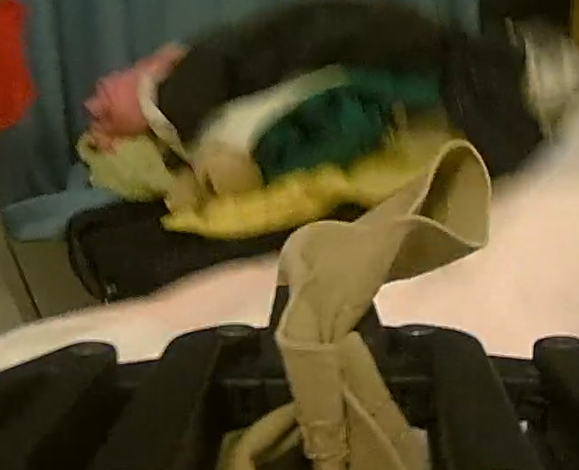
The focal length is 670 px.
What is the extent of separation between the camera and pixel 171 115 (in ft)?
3.170

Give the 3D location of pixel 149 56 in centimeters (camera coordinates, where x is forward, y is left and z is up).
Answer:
(120.4, 26.7, 33.3)

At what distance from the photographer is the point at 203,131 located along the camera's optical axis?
96.9 centimetres

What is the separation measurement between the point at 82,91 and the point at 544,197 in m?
1.056

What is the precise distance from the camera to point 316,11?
962mm

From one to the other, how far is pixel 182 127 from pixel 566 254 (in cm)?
74.9

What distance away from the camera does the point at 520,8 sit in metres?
1.377

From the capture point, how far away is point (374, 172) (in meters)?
0.936

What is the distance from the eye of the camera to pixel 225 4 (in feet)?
3.945

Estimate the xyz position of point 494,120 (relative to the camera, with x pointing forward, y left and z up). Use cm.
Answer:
(96.1, -31.0, 16.9)

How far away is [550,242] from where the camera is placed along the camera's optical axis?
1.020 feet

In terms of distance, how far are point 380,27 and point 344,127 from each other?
175 mm

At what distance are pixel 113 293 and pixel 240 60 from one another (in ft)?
1.257

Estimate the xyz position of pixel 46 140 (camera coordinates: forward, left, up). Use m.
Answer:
(1.210, 0.470, 0.173)

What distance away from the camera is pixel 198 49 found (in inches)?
37.44

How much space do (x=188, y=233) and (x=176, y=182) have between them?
0.412 feet

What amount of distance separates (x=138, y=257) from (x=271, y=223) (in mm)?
189

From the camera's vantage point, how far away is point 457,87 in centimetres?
99.9
